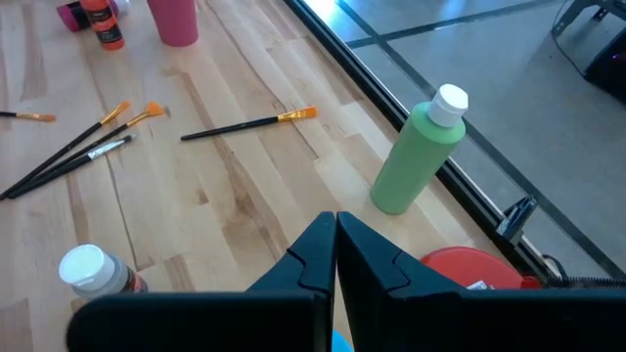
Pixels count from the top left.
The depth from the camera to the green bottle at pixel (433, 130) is 268 millimeters.
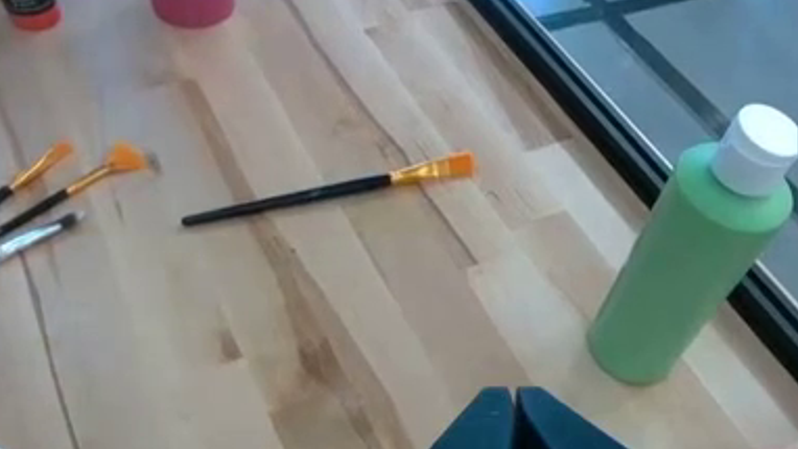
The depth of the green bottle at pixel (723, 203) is 267 millimeters.
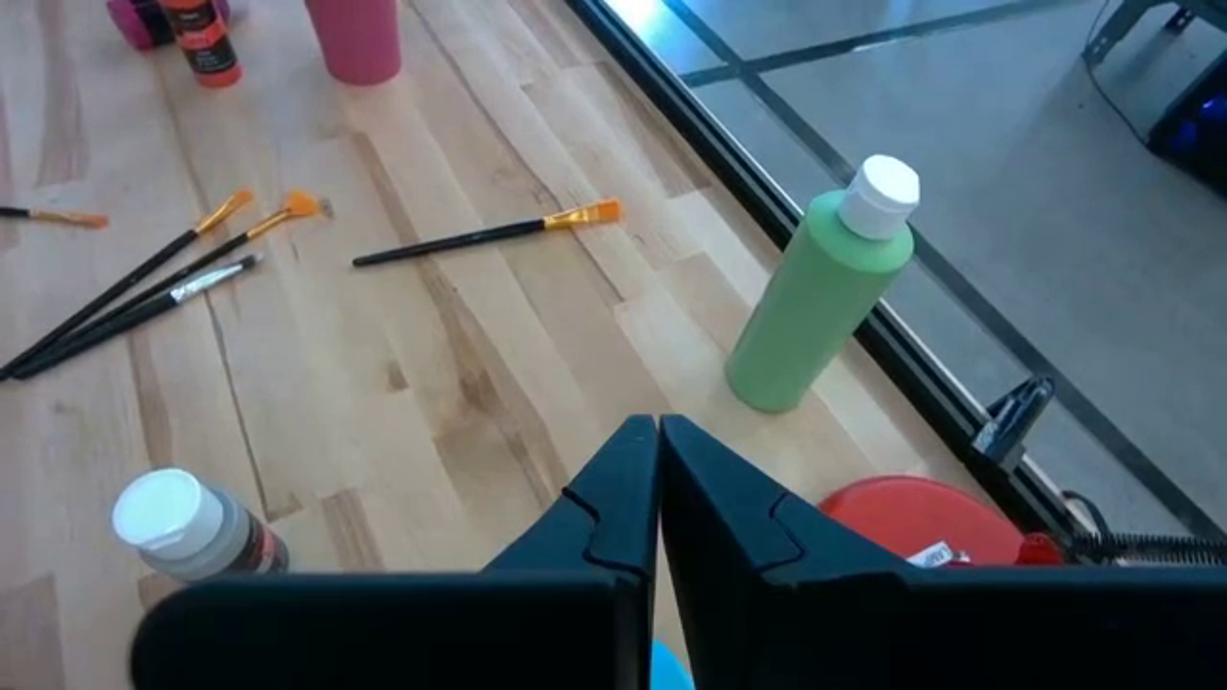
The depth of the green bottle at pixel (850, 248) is 267 millimeters.
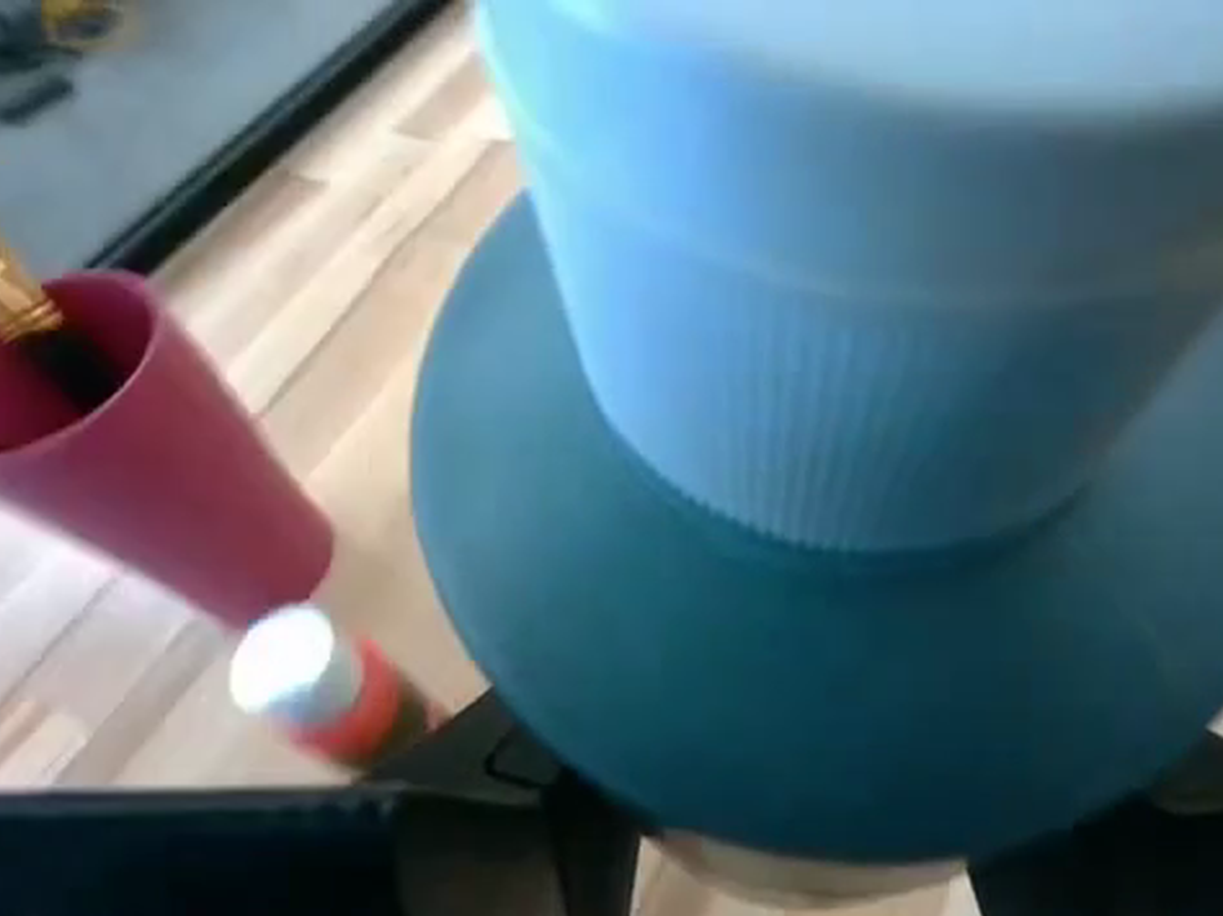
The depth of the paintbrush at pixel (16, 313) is 268 millimeters.
